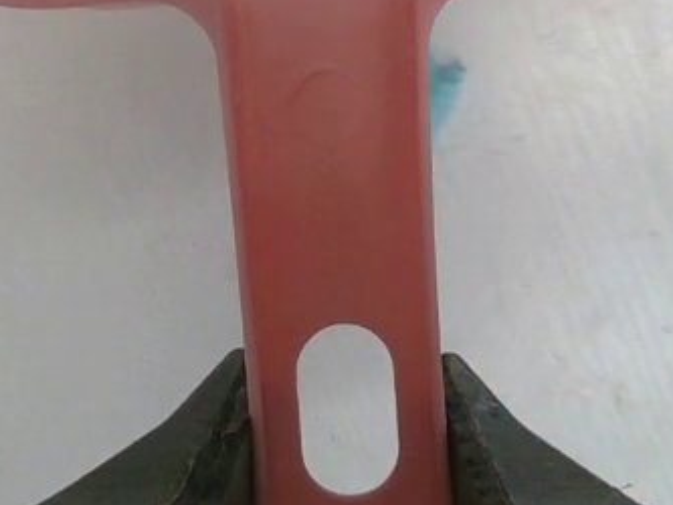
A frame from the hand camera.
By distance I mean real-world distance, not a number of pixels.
As the crow flies, pixel <271, 459> to pixel <100, 51> is 0.176 meters.
In this image, the depth of pixel <506, 81> is roughly 0.241 meters.
The depth offset of pixel <439, 225> relative to pixel <421, 209> is 0.149 meters.
Going straight from pixel <439, 225> to pixel <227, 499> covers 0.175 meters.
The photo places pixel <271, 459> at a depth of 0.111 meters.
The straight-line distance between pixel <506, 81> and pixel <421, 209> is 0.147 meters.
The depth of pixel <100, 51> is 0.254 meters.
Between pixel <352, 419> and pixel <227, 499>, the object deeper in the scene is pixel <352, 419>.
